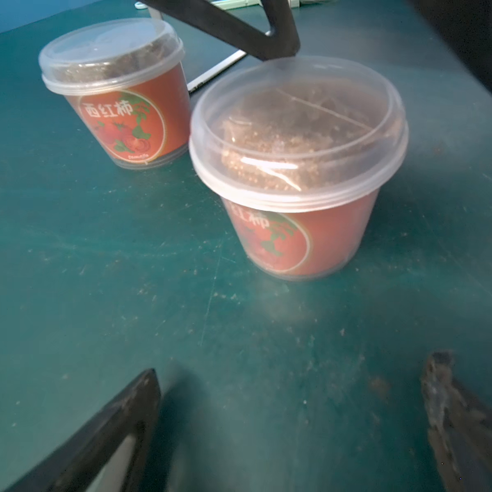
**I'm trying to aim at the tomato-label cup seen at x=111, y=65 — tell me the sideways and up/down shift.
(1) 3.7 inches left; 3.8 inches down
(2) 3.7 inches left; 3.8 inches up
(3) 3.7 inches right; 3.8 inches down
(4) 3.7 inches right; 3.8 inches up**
2

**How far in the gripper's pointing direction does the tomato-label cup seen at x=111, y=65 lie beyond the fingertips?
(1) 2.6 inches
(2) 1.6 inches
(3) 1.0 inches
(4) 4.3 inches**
4

